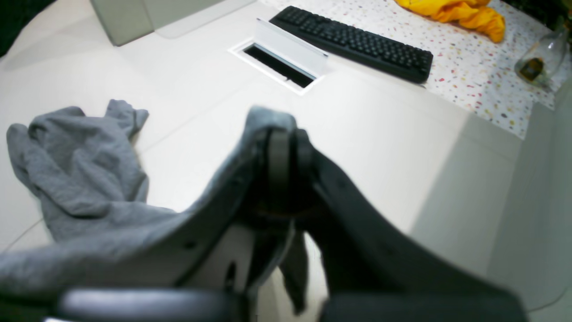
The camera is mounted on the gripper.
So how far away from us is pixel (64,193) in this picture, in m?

0.349 meters

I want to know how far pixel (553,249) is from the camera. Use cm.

35.5 centimeters

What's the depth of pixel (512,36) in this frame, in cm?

76.0 centimeters

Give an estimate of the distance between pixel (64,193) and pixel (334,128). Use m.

0.451 meters

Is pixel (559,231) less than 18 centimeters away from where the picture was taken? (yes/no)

No

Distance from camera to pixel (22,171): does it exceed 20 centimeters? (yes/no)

Yes

